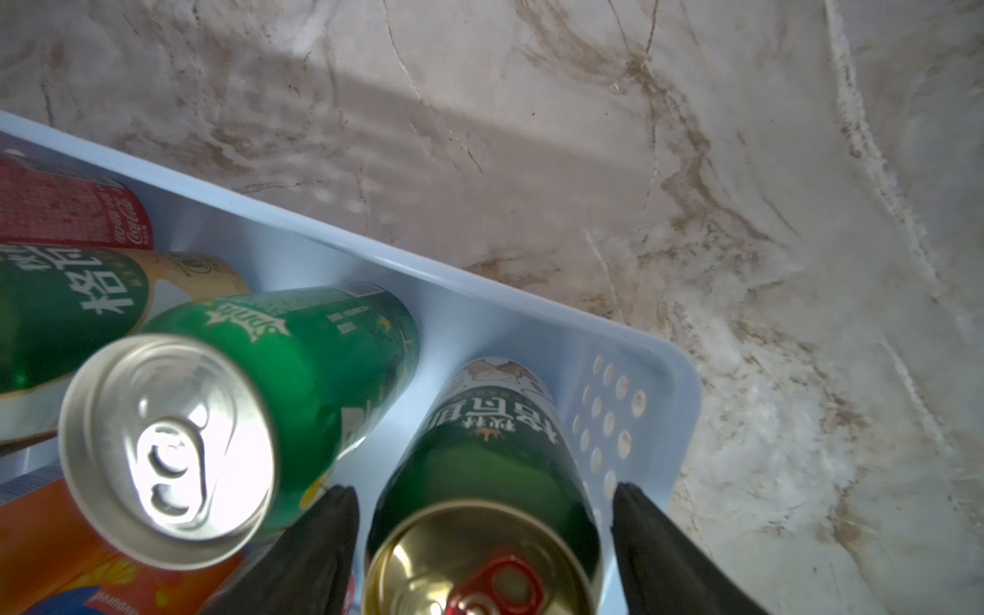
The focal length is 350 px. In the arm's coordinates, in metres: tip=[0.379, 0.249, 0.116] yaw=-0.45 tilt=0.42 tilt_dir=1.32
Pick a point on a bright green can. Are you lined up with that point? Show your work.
Bright green can: pixel (213, 413)
Going straight down, the gripper lands at: (487, 503)
Gap right in the picture ≈ -0.064 m
Gap up in the picture ≈ 0.028 m
Picture right, in the arm's axes = (cos(yaw), sin(yaw)) = (cos(-0.45), sin(-0.45)) = (0.900, -0.435)
Picture up, in the arm's axes = (-sin(yaw), cos(yaw)) = (0.435, 0.900)
Move = gap right × picture right + gap up × picture up = -0.064 × (0.900, -0.435) + 0.028 × (0.435, 0.900) = (-0.045, 0.053) m
Goal = tip + move = (0.379, 0.249) + (-0.045, 0.053) = (0.334, 0.302) m
Length of the move = √((-0.045)² + 0.053²) = 0.070 m
Lined up (within 0.02 m)? 0.070 ≥ 0.02, so no
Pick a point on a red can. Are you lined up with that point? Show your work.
Red can: pixel (100, 223)
Going straight down, the gripper lands at: (487, 503)
Gap right in the picture ≈ -0.192 m
Gap up in the picture ≈ 0.084 m
Picture right, in the arm's axes = (cos(yaw), sin(yaw)) = (cos(-0.45), sin(-0.45)) = (0.900, -0.435)
Picture up, in the arm's axes = (-sin(yaw), cos(yaw)) = (0.435, 0.900)
Move = gap right × picture right + gap up × picture up = -0.192 × (0.900, -0.435) + 0.084 × (0.435, 0.900) = (-0.136, 0.159) m
Goal = tip + move = (0.379, 0.249) + (-0.136, 0.159) = (0.243, 0.408) m
Length of the move = √((-0.136)² + 0.159²) = 0.209 m
Lined up (within 0.02 m)? 0.209 ≥ 0.02, so no
